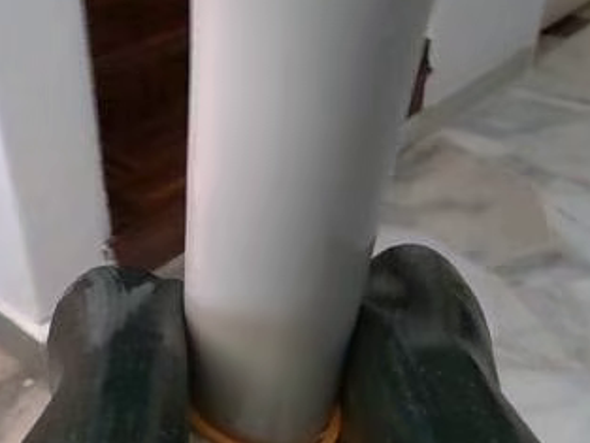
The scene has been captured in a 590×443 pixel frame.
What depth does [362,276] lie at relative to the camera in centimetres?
8.2

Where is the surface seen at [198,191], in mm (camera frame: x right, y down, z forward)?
(-10, -3, 77)

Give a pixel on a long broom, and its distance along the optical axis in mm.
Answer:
(285, 155), 69 mm

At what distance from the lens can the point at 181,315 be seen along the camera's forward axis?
0.281ft

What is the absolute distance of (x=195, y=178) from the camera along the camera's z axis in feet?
0.255

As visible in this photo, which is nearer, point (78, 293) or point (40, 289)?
point (78, 293)

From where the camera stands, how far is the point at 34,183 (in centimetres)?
95.7

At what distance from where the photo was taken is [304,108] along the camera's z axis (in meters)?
0.067

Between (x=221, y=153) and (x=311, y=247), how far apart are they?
1.3 cm

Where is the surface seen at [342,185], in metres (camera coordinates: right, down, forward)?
(0.004, -0.003, 0.072)

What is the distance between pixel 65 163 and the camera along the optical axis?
0.983m

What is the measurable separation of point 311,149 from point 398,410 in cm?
2.5

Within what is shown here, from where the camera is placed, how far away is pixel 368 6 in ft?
0.211

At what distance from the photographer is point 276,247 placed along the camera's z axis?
75 mm

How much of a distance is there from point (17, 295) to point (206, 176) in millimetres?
1076

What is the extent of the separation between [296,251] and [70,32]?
916mm

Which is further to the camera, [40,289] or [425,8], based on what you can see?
[40,289]
